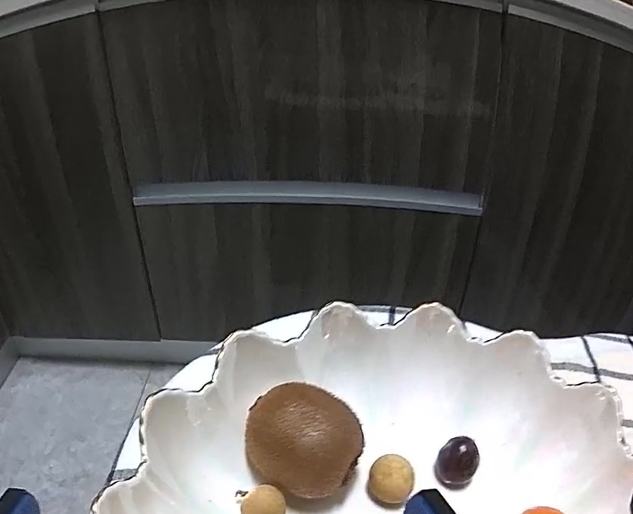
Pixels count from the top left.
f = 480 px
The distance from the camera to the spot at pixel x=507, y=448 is 26.3 centimeters.
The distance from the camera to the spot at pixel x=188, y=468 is 21.1 centimeters.
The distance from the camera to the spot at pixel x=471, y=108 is 69.6 centimeters.
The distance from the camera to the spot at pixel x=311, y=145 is 73.6 centimeters.
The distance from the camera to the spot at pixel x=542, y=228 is 79.3 centimeters.
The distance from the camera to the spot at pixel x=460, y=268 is 83.9 centimeters.
